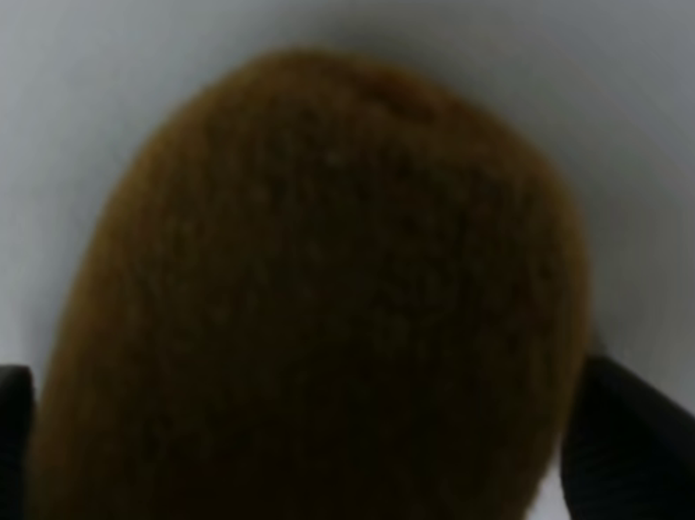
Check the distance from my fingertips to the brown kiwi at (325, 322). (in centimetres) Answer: About 3.2 cm.
